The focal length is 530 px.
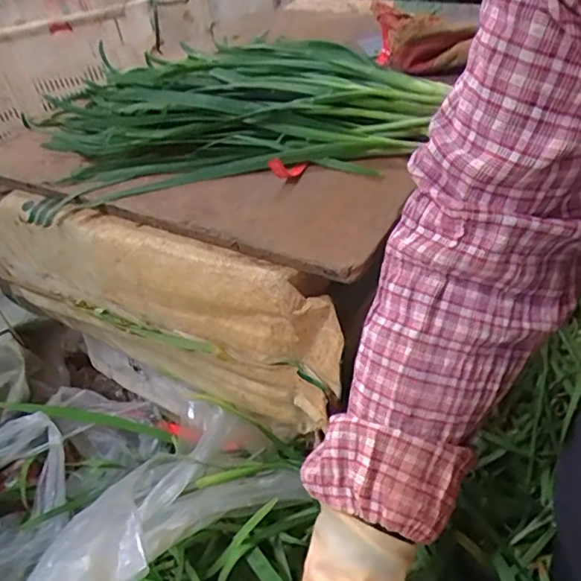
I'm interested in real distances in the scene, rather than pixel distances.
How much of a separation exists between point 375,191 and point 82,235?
0.862 ft

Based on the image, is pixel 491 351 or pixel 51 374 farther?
pixel 51 374

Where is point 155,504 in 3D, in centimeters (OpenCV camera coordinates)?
(-11.5, 18.3, 45.5)

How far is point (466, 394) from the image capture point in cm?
32.4

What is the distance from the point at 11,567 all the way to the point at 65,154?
42.5cm

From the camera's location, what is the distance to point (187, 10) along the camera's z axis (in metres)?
1.464

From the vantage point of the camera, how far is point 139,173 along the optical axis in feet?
1.638

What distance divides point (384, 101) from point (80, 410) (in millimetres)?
476

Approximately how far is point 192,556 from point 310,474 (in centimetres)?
24.0

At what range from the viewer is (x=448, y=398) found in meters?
0.322

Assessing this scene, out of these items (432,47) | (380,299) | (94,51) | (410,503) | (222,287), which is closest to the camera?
(410,503)

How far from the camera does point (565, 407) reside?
568 mm

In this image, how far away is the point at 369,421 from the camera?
333 mm

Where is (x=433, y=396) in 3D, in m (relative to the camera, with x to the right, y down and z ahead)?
(0.086, 0.064, 0.322)

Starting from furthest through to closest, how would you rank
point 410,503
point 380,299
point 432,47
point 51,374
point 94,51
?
point 94,51 → point 51,374 → point 432,47 → point 380,299 → point 410,503

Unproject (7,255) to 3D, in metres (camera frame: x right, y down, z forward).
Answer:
(-0.299, -0.037, 0.563)

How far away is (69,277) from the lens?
1.706ft

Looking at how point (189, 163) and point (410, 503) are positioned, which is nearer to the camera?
point (410, 503)

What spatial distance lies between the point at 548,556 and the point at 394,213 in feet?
1.096

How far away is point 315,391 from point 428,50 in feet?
1.291

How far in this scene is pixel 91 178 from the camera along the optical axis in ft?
1.643

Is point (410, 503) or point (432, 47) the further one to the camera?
point (432, 47)

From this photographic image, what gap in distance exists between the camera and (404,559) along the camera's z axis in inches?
12.56
